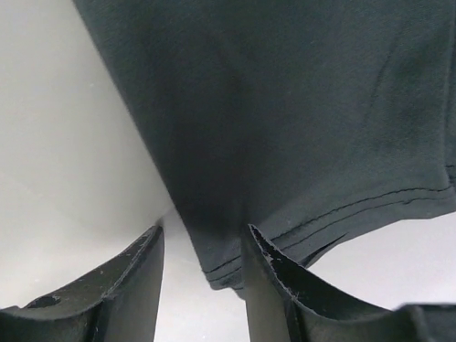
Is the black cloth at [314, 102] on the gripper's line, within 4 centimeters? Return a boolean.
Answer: False
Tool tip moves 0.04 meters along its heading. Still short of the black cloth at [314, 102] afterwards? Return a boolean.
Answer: False
